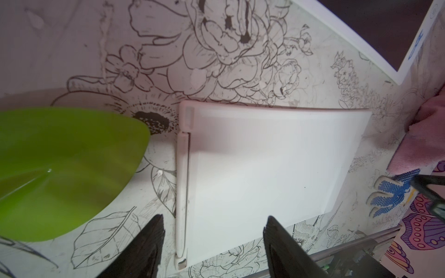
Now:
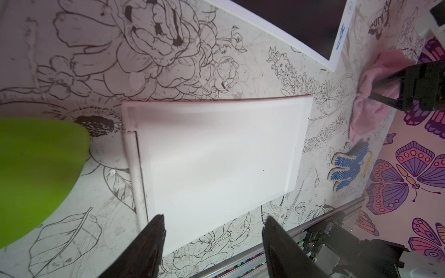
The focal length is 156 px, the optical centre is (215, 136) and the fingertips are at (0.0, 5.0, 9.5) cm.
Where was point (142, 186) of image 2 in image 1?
[186, 191]
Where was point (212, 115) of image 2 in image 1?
[266, 123]
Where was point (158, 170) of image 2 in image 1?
[203, 175]
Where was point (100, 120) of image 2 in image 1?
[157, 118]
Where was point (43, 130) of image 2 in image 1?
[107, 124]
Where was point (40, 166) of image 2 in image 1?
[98, 161]
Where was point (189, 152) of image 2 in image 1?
[237, 160]
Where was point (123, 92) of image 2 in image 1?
[183, 90]
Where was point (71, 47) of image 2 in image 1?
[142, 37]
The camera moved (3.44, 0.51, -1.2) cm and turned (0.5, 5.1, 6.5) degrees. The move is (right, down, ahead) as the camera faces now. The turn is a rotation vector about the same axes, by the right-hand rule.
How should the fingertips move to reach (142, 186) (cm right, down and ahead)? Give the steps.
In image 1: (186, 191)
Lens distortion: small
With the camera's turn undone = (186, 191) rotated by (-0.5, -5.1, -6.5) degrees = (178, 197)
Parallax in x = 178 - 142 = 36 px
Pixels from centre = 178 - 215 = -37 px
Depth = (focal length * move right - pixels from centre * move ahead) / parallax = (156 * 3.44 - (-37) * (-1.2)) / 36 = (536.64 - 44.4) / 36 = 492.24 / 36 = 13.7 cm
Right of the camera ~ -6.4 cm
Down from the camera ~ 4.2 cm
Offset = (right, down, depth) - fingertips = (-6.4, 4.2, 13.7) - (0.0, 5.0, 9.5) = (-6.4, -0.8, 4.2) cm
Would the fingertips close on that exact spot? no
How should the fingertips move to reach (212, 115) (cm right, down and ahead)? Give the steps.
In image 1: (266, 123)
Lens distortion: small
With the camera's turn undone = (266, 123) rotated by (-0.5, -5.1, -6.5) degrees = (249, 120)
Parallax in x = 249 - 212 = 37 px
Pixels from centre = 249 - 215 = 34 px
Depth = (focal length * move right - pixels from centre * move ahead) / parallax = (156 * 3.44 - 34 * (-1.2)) / 37 = (536.64 - (-40.8)) / 37 = 577.44 / 37 = 15.6 cm
Right of the camera ~ -0.3 cm
Down from the camera ~ -1.9 cm
Offset = (right, down, depth) - fingertips = (-0.3, -1.9, 15.6) - (0.0, 5.0, 9.5) = (-0.3, -6.9, 6.1) cm
Would the fingertips close on that exact spot? no
